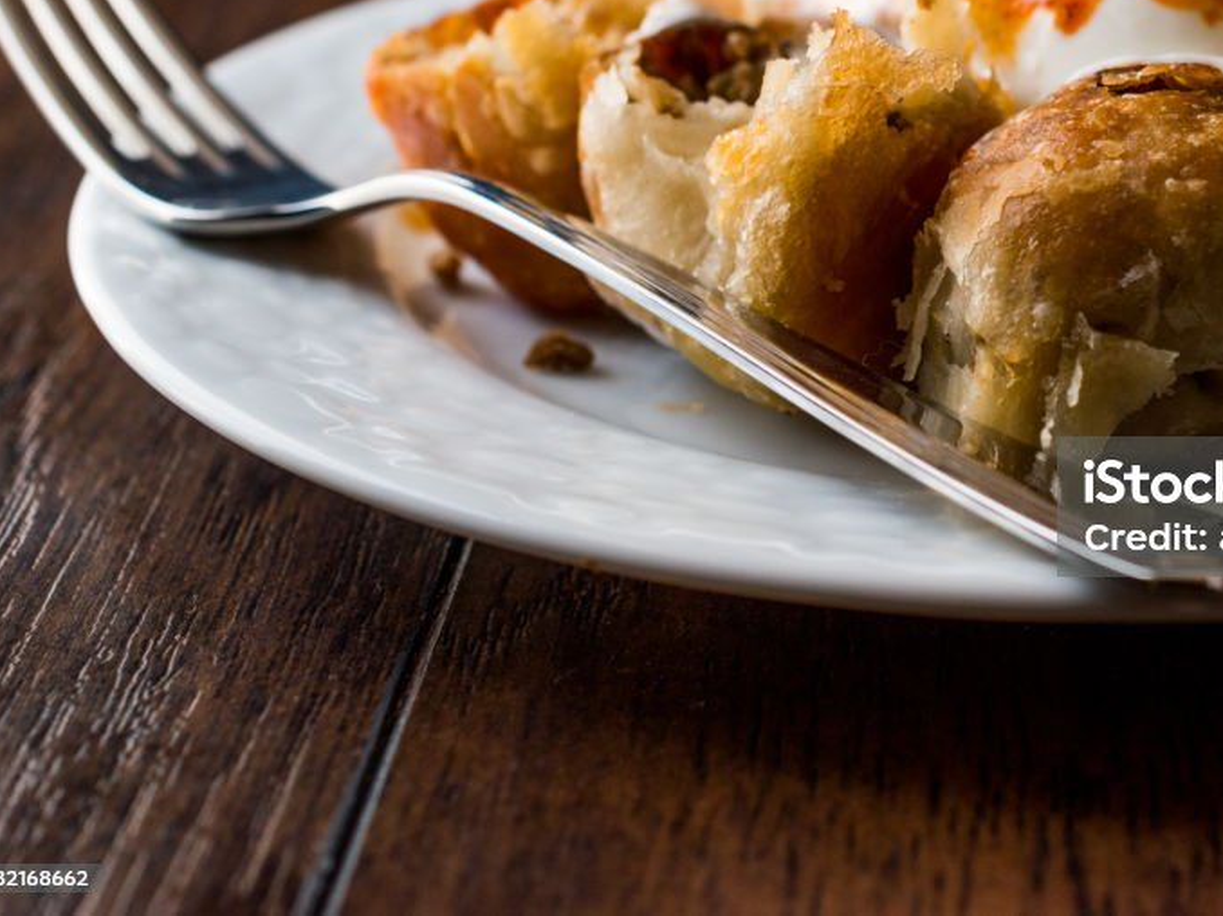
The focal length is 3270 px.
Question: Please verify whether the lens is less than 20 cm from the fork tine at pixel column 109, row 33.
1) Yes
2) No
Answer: 2)

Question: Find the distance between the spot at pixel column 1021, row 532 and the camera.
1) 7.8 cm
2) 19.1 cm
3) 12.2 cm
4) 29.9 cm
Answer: 4)

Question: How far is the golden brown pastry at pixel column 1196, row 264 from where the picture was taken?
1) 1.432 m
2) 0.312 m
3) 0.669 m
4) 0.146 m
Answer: 2)

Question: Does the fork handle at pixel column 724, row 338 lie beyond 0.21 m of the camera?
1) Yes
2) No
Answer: 1)

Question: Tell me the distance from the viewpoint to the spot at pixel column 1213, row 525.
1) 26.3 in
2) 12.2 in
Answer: 2)

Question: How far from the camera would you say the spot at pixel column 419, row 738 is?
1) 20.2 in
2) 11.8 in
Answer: 2)

